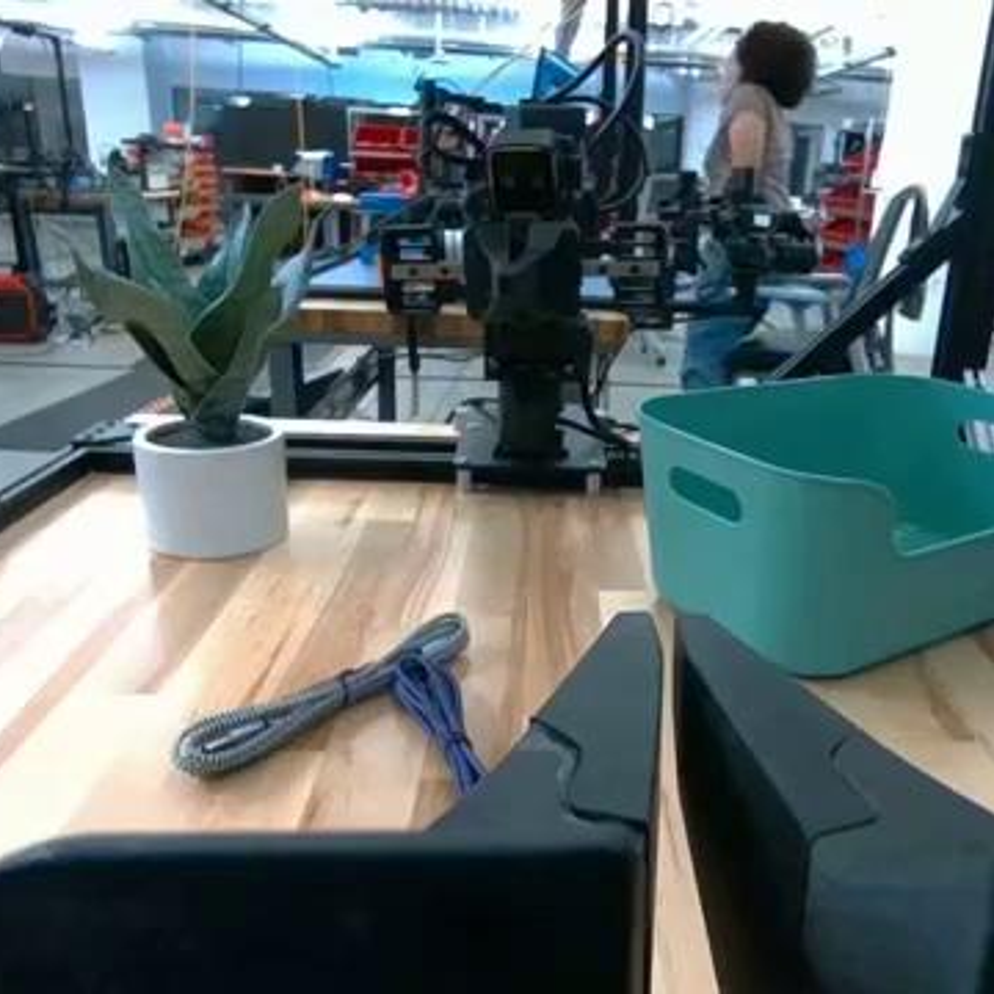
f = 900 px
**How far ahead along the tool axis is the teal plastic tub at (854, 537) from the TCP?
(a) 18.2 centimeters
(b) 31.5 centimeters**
(b) 31.5 centimeters

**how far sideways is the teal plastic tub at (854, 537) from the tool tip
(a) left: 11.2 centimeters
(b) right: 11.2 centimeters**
(b) right: 11.2 centimeters

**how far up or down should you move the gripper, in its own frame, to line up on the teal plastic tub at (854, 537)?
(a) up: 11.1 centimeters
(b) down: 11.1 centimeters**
(b) down: 11.1 centimeters

